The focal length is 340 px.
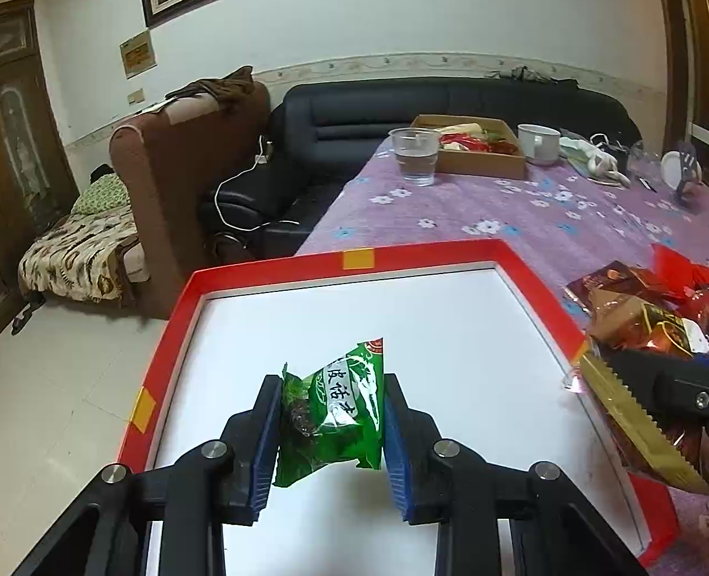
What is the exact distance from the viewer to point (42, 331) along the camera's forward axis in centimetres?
147.5

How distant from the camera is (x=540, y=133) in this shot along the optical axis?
0.499m

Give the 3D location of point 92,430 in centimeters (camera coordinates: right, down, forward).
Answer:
(-101.7, 55.7, 96.4)

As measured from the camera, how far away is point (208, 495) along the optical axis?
5.8 cm

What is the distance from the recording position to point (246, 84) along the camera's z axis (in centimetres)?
129.3

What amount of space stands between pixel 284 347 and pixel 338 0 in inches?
74.38

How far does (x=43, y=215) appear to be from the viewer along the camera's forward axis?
76.89 inches

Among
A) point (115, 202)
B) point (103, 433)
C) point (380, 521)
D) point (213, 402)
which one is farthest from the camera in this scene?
point (115, 202)

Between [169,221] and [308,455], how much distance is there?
126.4 cm

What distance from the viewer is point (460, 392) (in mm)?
187

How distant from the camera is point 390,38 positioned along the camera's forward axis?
141.4 centimetres

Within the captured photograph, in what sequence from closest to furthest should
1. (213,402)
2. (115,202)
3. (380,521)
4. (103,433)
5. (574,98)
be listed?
(380,521) < (213,402) < (103,433) < (574,98) < (115,202)

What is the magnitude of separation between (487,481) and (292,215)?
4.195 ft

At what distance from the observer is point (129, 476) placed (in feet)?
0.189

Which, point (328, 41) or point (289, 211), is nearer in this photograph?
point (289, 211)

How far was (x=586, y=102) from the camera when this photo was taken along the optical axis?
3.930 ft

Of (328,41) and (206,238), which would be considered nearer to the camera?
(206,238)

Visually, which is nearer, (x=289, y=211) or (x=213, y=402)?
(x=213, y=402)

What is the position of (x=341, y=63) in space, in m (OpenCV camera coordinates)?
(-0.049, -1.190, 1.535)

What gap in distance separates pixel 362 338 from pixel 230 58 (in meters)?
2.069

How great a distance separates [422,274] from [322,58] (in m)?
1.767

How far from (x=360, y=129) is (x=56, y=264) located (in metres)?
1.798

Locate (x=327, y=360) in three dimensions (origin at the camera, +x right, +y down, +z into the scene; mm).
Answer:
(-17, 45, 211)
